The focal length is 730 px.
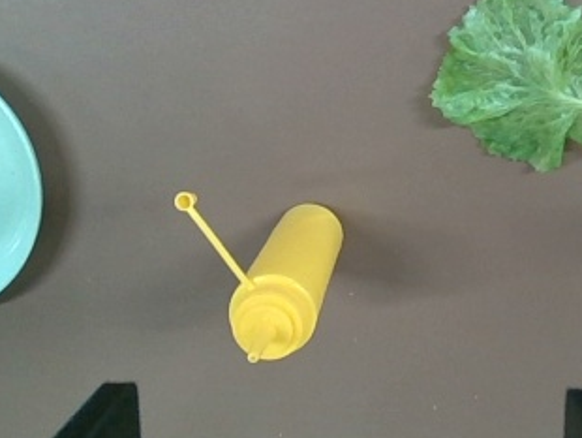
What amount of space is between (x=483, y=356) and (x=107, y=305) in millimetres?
285

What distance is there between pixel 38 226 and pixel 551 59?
0.374 m

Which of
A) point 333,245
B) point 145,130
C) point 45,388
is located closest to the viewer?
point 333,245

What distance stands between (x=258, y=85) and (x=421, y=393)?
0.262 meters

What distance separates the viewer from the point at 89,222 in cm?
56.6

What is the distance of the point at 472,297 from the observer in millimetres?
530

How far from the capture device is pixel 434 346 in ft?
1.795

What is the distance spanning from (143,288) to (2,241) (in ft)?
0.346

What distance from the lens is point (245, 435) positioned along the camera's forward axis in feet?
1.962

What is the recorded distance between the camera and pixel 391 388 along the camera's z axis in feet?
1.849

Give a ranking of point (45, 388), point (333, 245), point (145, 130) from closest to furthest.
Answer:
1. point (333, 245)
2. point (145, 130)
3. point (45, 388)

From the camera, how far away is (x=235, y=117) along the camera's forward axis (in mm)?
521

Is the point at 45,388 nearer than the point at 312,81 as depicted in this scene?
No

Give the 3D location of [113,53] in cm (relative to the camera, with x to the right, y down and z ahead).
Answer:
(-12.3, -11.6, 52.3)

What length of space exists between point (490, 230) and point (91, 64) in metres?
0.306

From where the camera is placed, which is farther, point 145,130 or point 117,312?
point 117,312

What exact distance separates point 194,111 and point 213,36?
5.5 centimetres

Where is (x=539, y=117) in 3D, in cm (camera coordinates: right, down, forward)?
(16.6, -6.7, 46.5)

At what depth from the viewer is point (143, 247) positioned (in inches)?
22.22

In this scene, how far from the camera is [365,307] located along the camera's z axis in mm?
547

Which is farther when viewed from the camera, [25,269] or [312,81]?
[25,269]

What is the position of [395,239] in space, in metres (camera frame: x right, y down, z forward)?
(0.076, 0.015, 0.527)

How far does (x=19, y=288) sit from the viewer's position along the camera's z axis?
0.593 metres
